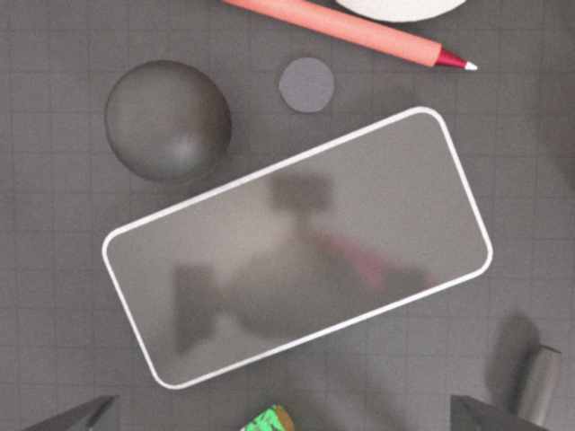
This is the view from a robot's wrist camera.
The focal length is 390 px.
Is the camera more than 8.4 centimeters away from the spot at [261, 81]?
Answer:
yes
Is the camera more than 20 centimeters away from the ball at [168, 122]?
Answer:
no
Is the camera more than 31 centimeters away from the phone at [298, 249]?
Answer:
no
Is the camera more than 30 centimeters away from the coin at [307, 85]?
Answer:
no
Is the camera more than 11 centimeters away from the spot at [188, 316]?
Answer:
yes
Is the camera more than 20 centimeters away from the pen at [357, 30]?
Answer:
no
